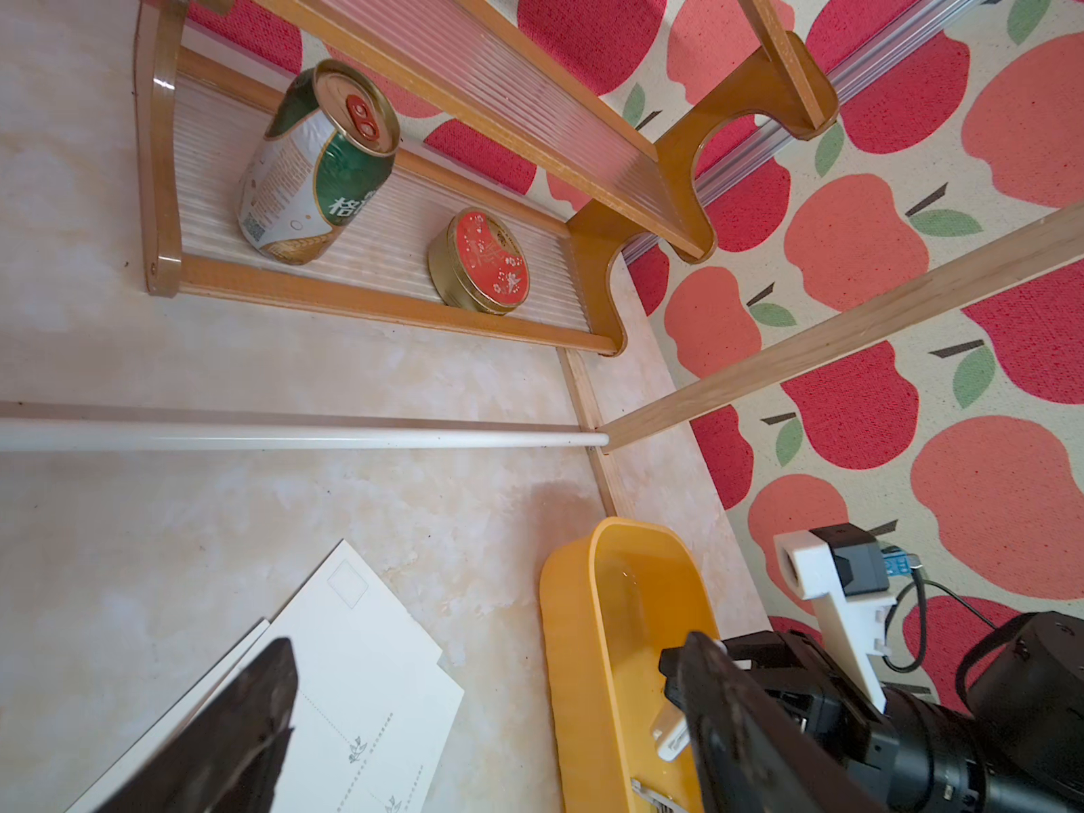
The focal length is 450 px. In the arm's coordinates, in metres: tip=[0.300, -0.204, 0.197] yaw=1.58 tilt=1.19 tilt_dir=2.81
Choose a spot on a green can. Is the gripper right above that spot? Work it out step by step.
Green can: at (326, 154)
Spot straight below the gripper: (231, 694)
Offset right in the picture ~ -0.048 m (measured parallel to the ground, though from here the point appears right of the landing spot)
Offset up in the picture ~ 0.224 m
Picture right, in the arm's axes = (cos(yaw), sin(yaw)) = (cos(1.58), sin(1.58)) = (-0.009, 1.000)
Picture up, in the arm's axes = (-sin(yaw), cos(yaw)) = (-1.000, -0.009)
Move = offset right * picture right + offset up * picture up = -0.048 * (-0.009, 1.000) + 0.224 * (-1.000, -0.009) = (-0.224, -0.050) m
Goal = tip + move = (0.300, -0.204) + (-0.224, -0.050) = (0.076, -0.254) m
Distance to move = sqrt((-0.224)**2 + (-0.050)**2) = 0.230 m
Lined up (within 0.02 m)? 0.230 >= 0.02, so no
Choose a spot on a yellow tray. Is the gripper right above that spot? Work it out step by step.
Yellow tray: at (624, 599)
Spot straight below the gripper: (231, 694)
Offset right in the picture ~ 0.319 m
Offset up in the picture ~ 0.078 m
Picture right, in the arm's axes = (cos(yaw), sin(yaw)) = (cos(1.58), sin(1.58)) = (-0.009, 1.000)
Picture up, in the arm's axes = (-sin(yaw), cos(yaw)) = (-1.000, -0.009)
Move = offset right * picture right + offset up * picture up = 0.319 * (-0.009, 1.000) + 0.078 * (-1.000, -0.009) = (-0.081, 0.318) m
Goal = tip + move = (0.300, -0.204) + (-0.081, 0.318) = (0.219, 0.114) m
Distance to move = sqrt((-0.081)**2 + 0.318**2) = 0.328 m
Lined up (within 0.02 m)? 0.328 >= 0.02, so no
